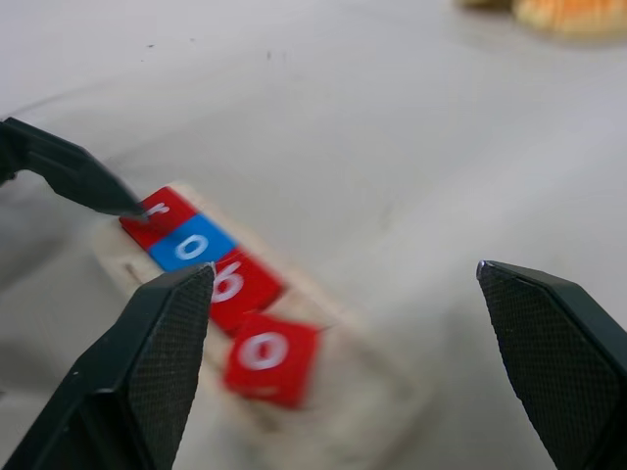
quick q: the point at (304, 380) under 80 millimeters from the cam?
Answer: no
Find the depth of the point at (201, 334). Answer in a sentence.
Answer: It's 92 millimeters away.
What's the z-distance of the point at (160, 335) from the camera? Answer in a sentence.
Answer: It's roughly 67 millimeters from the lens.
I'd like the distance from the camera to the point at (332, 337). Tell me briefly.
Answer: Roughly 149 millimeters from the viewpoint.
